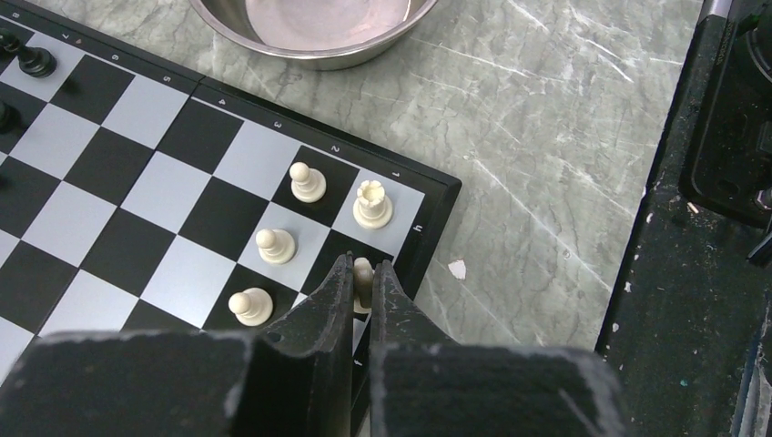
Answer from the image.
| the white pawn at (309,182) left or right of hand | Left |
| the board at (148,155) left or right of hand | Left |
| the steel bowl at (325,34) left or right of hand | Left |
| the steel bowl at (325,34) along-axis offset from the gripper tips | 5.7 inches |
